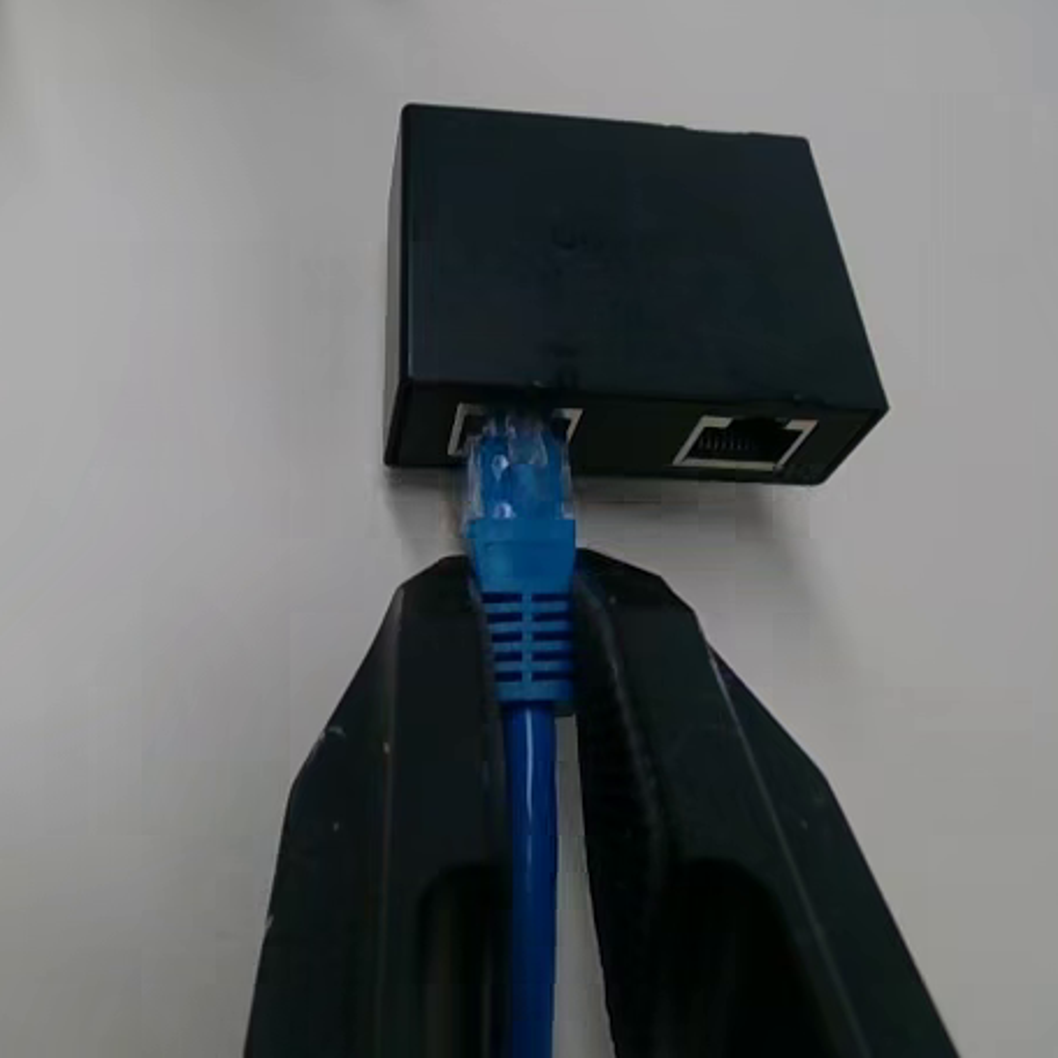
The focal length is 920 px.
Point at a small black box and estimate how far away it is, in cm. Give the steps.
Position in the image: (636, 281)
Edges: (392, 285), (857, 306)
Size in the image = √((857 - 392)² + (306 - 285)²) = 465 px
True size ≈ 5.2 cm
Distance from the camera = focal length · true size / size in the image = 920 · 5.2 / 465 = 10.3 cm
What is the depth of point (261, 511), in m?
0.105
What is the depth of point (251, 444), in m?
0.109
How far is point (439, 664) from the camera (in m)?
0.071
